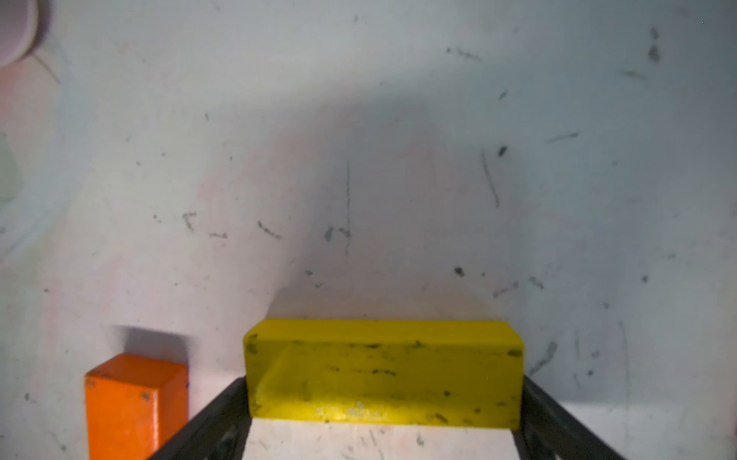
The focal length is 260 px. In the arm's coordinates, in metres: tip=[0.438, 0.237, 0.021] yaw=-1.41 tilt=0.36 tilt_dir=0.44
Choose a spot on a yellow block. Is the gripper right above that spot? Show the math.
Yellow block: at (382, 374)
Where the gripper would land: (373, 386)
Gap right in the picture: about 0.004 m
Gap up in the picture: about 0.013 m
Picture right, in the arm's axes = (cos(yaw), sin(yaw)) = (cos(-1.41), sin(-1.41)) = (0.160, -0.987)
Picture up, in the arm's axes = (-sin(yaw), cos(yaw)) = (0.987, 0.160)
Move = gap right * picture right + gap up * picture up = 0.004 * (0.160, -0.987) + 0.013 * (0.987, 0.160) = (0.013, -0.002) m
Goal = tip + move = (0.438, 0.237) + (0.013, -0.002) = (0.451, 0.235) m
Length of the move = sqrt(0.013^2 + (-0.002)^2) = 0.013 m
Lined up (within 0.02 m)? 0.013 < 0.02, so yes
